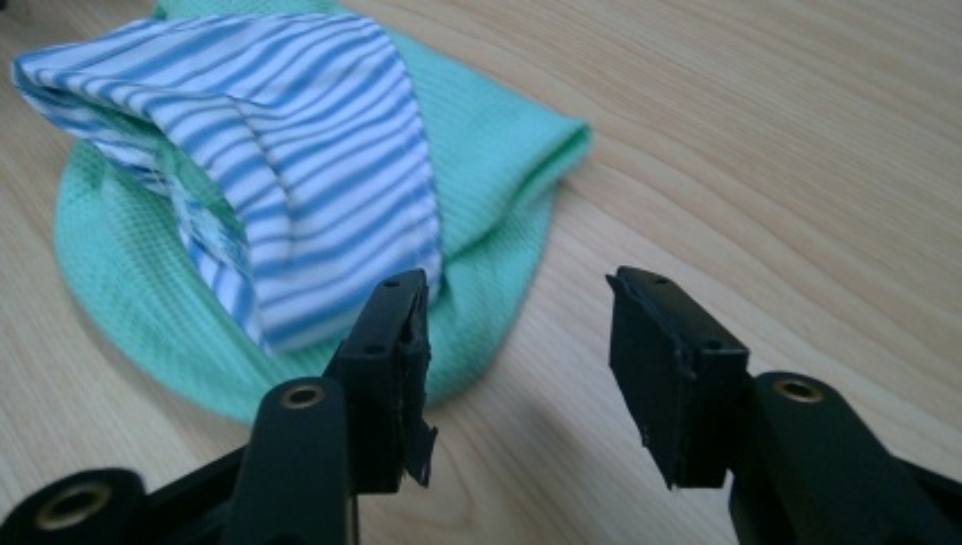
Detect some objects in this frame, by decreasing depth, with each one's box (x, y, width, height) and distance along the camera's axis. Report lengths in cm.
1. green cloth: [54, 0, 536, 422]; 15.0 cm
2. blue white striped cloth: [14, 14, 428, 338]; 14.6 cm

